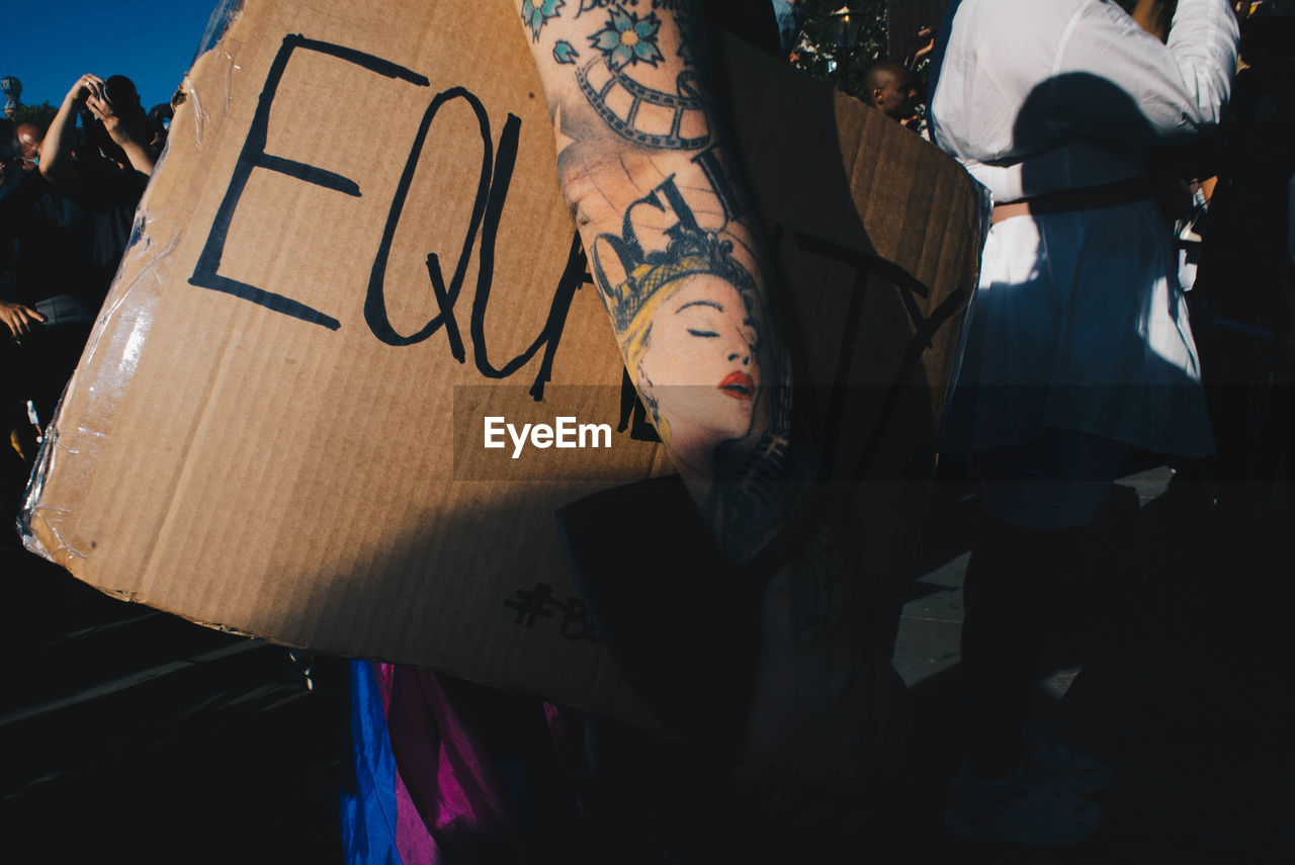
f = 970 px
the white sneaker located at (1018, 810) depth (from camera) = 163.0 cm
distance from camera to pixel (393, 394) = 68.5 cm
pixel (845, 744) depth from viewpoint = 64.2 cm
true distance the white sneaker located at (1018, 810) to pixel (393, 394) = 140.9 cm
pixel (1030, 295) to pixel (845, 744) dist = 96.8 cm
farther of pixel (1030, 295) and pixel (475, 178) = Pixel (1030, 295)
